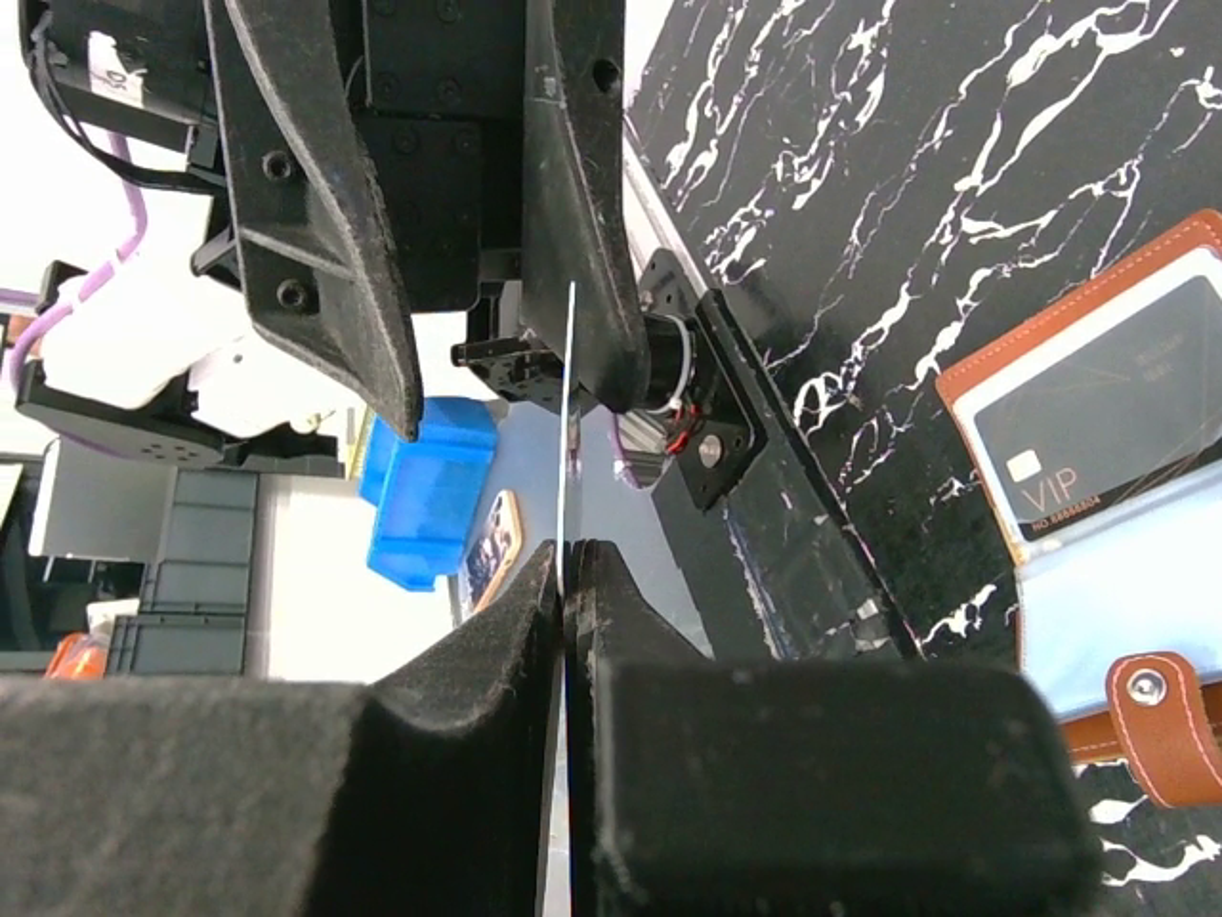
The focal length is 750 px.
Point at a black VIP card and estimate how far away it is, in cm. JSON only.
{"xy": [1117, 419], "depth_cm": 24.0}
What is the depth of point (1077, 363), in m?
0.254
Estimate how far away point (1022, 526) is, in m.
0.267
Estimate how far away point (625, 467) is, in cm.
56.7
